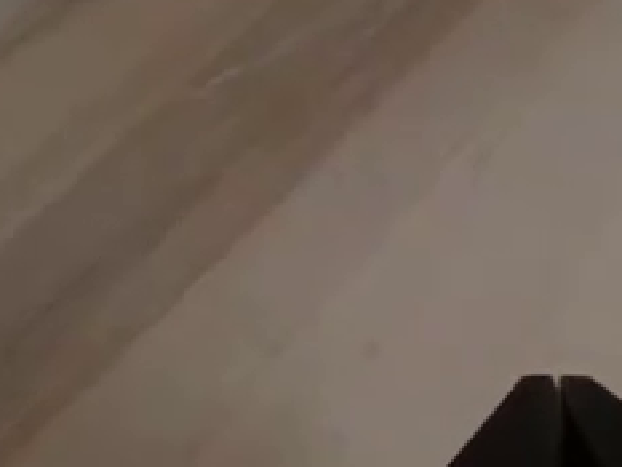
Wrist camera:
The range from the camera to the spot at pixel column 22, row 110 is 0.159 metres.
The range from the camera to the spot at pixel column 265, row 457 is 0.158 metres.
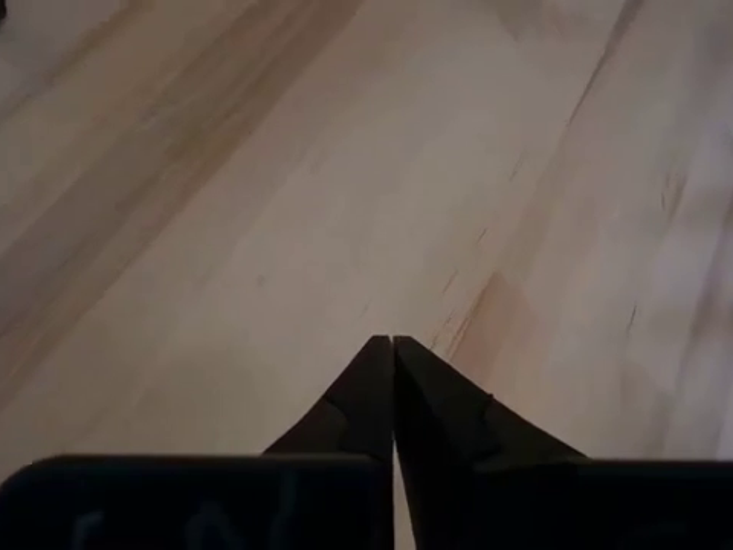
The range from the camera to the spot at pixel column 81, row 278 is 0.135 metres.
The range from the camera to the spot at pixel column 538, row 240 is 0.229 metres.
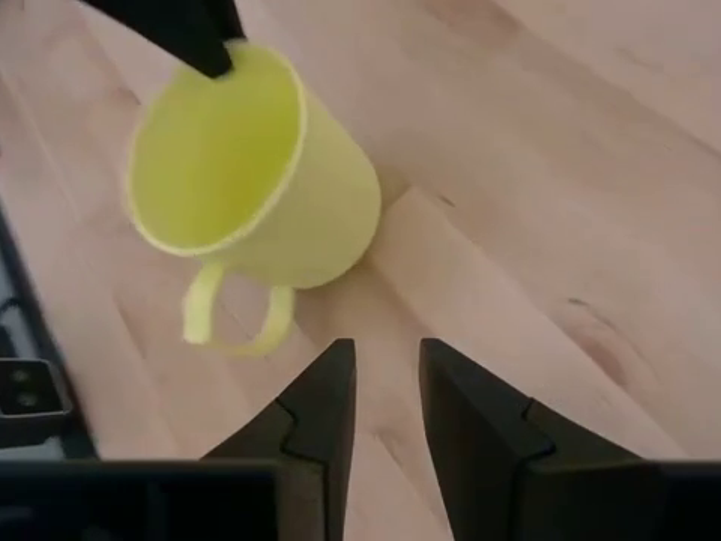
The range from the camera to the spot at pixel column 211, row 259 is 0.173 metres.
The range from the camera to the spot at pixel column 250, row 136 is 0.214 metres.
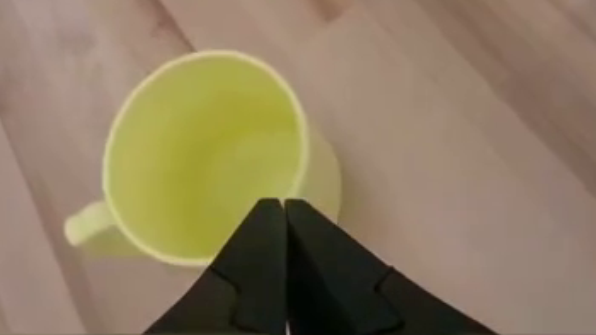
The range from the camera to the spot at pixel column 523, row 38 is 0.281 metres.
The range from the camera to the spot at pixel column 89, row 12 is 0.358 metres.
